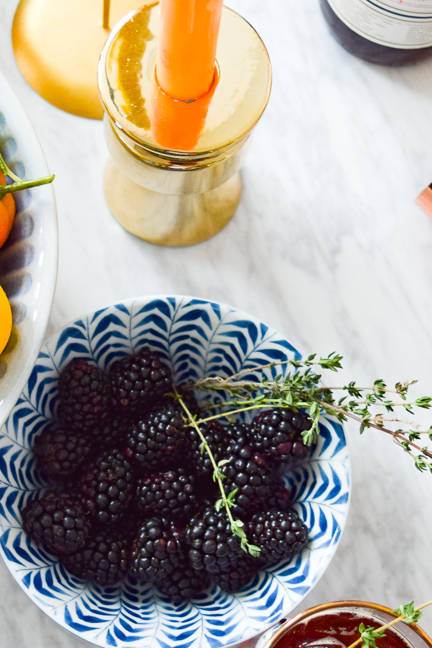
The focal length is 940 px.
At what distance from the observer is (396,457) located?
66 centimetres

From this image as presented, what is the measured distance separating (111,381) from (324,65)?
30cm

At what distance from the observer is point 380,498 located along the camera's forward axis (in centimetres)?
66

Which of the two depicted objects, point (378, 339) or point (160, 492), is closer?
point (160, 492)

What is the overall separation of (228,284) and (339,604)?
0.24 meters

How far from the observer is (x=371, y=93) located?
723 millimetres

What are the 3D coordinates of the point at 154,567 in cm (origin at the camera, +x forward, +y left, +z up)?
(55, 4, -14)

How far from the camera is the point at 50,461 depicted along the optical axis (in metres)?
0.57

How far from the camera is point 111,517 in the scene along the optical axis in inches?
22.2

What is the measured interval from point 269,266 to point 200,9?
253 millimetres

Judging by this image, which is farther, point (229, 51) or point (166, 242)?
point (166, 242)

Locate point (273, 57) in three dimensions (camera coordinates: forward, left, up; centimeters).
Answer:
(72, -4, 20)

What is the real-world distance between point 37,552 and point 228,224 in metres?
0.28

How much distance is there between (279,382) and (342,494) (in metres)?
0.08

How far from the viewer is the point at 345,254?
27.5 inches

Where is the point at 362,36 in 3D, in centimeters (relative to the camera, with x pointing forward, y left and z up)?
(69, -10, 21)

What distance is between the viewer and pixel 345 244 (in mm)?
700

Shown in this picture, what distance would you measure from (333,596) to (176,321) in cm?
22

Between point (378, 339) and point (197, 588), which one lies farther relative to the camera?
point (378, 339)

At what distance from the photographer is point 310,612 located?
560mm

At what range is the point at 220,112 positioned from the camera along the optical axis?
1.78 ft
